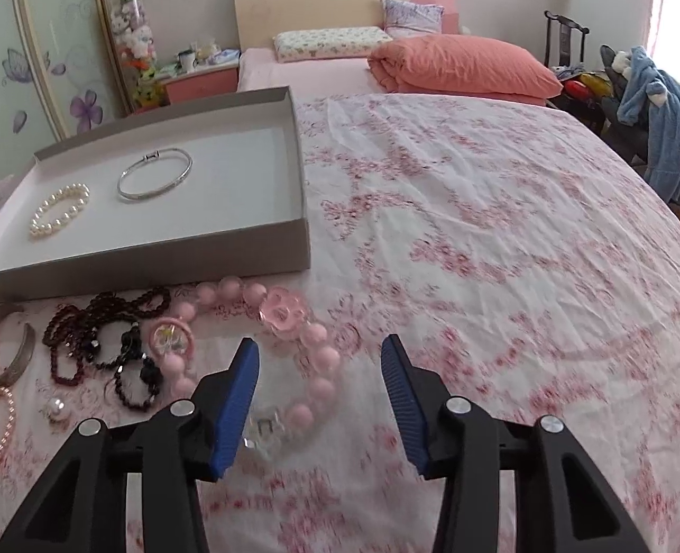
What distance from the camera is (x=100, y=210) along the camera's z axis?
0.207 m

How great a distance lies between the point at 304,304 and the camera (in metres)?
0.152

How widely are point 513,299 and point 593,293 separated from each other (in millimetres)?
66

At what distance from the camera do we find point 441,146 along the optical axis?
0.848 feet

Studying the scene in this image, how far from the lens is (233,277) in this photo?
0.522ft

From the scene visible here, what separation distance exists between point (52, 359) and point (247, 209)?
156mm

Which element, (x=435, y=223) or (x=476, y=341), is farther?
(x=435, y=223)

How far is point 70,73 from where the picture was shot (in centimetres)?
99.5

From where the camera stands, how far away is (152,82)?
148.1 centimetres

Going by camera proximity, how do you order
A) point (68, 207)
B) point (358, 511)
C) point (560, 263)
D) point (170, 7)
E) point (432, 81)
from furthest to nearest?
point (170, 7) > point (432, 81) > point (68, 207) > point (560, 263) > point (358, 511)

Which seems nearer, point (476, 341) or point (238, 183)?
point (476, 341)

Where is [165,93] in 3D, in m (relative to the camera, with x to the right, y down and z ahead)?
(-1.050, -1.110, 1.549)

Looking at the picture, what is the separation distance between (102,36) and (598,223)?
8.048 feet

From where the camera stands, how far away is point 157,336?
0.434ft

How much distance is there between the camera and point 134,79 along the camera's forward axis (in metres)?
1.495

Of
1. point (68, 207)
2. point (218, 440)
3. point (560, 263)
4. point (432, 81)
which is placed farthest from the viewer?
point (432, 81)

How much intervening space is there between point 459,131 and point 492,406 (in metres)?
0.258

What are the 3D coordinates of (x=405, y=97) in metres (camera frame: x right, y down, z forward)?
(0.080, -0.208, 0.337)

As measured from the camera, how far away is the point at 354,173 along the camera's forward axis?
0.749ft

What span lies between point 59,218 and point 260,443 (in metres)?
0.245

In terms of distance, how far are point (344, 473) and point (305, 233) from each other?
10.5 cm

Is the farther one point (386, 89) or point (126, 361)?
point (386, 89)

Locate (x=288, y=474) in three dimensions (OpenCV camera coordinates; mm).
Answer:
(-18, 76, 107)
